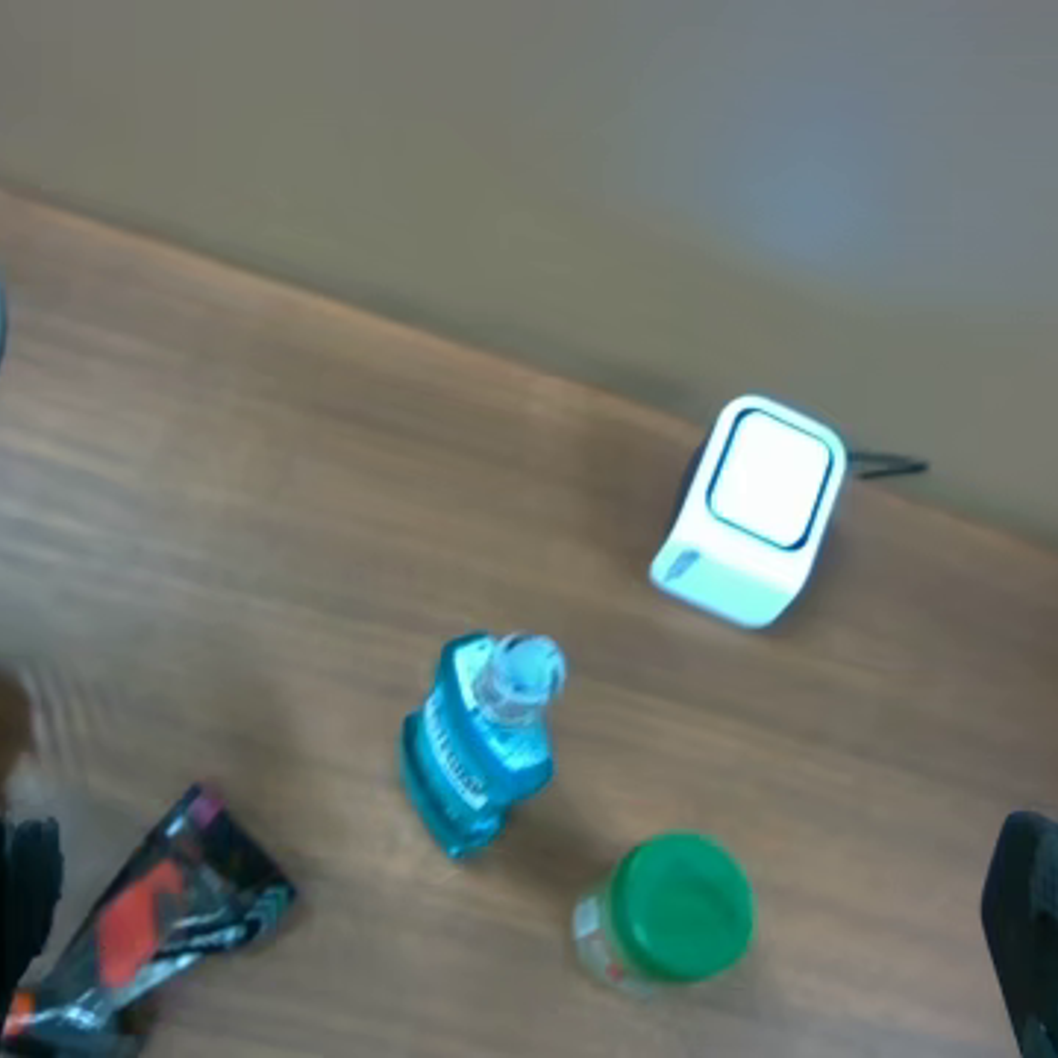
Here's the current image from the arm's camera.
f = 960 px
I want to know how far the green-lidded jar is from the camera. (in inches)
It's about 17.2 inches away.
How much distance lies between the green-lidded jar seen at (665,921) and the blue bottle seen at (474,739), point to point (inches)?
Just about 5.0 inches.
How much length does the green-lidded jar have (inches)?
Somewhere around 3.7 inches.
